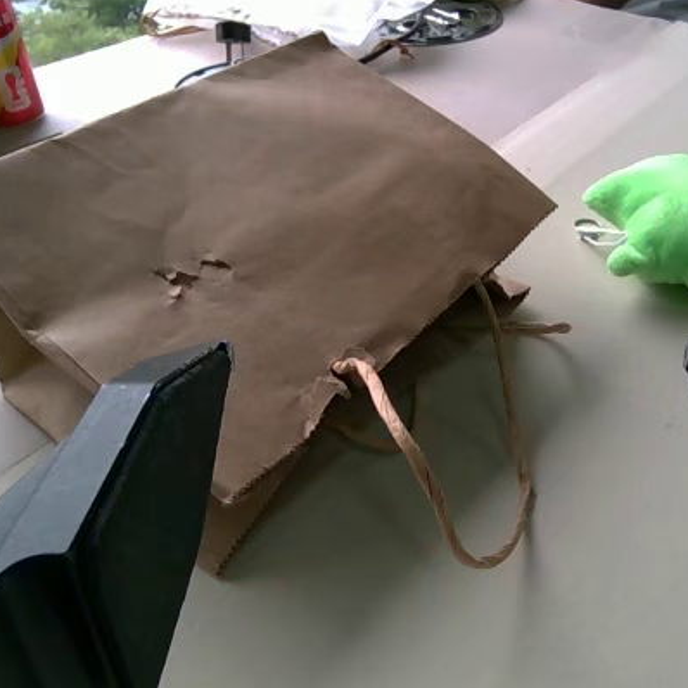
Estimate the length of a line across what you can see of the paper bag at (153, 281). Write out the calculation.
True span ≈ 22.5 cm
Endpoints: (18, 407), (377, 74)
Span in pixels = √((377 - 18)² + (407 - 74)²) = 490 px
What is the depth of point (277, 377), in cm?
23.1
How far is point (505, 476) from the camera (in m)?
0.257
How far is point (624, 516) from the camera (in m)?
0.239
